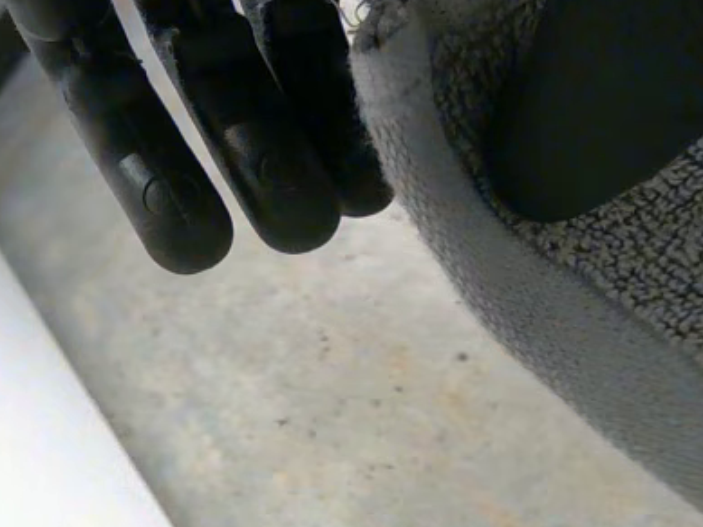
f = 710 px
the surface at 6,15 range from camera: 1.232 m.
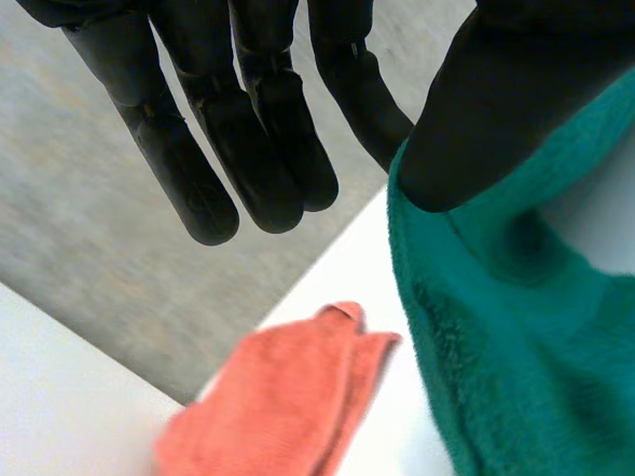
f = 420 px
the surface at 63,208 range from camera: 0.618 m.
